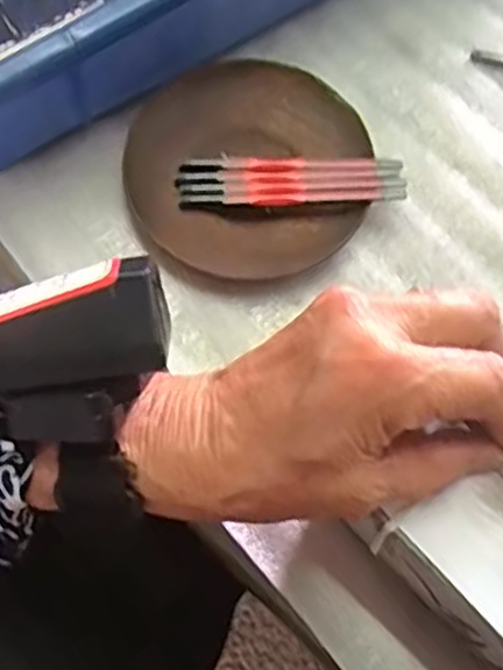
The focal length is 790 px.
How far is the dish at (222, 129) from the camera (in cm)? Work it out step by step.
Edges: (122, 155), (374, 155)
Actual size ≈ 12.0 cm
Size in the image = 374 − 122 = 252 px
Distance from the camera = focal length × actual size ÷ size in the image = 790 × 12.0 ÷ 252 = 37.6 cm
